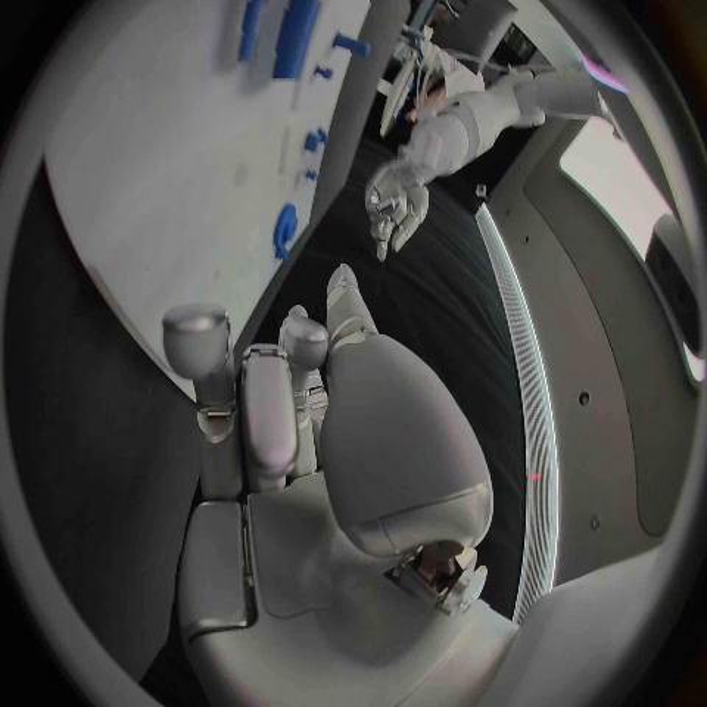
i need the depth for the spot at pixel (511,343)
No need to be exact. 58 inches
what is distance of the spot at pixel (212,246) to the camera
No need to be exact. 5 inches
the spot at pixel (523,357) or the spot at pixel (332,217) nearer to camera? The spot at pixel (332,217)
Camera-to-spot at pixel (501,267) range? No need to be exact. 70 inches
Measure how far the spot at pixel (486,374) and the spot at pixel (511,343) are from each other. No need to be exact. 29 inches
